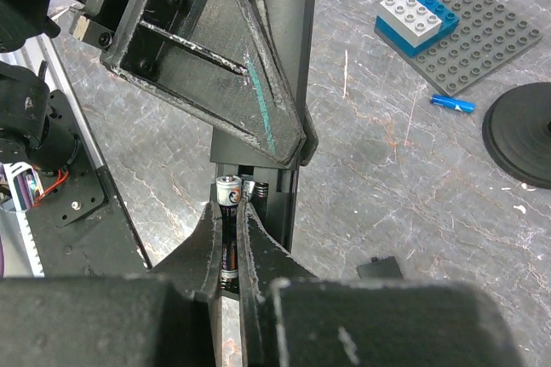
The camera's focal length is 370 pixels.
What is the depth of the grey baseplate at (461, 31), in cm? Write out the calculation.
Physical size ≈ 13.1 cm
Edges: (411, 65), (502, 4)
Apparent size = √((502 - 411)² + (65 - 4)²) = 110 px
Depth = focal length · physical size / apparent size = 370 · 13.1 / 110 = 44.1 cm
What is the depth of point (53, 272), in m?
0.422
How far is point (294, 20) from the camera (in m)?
0.142
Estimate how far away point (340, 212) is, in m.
0.389
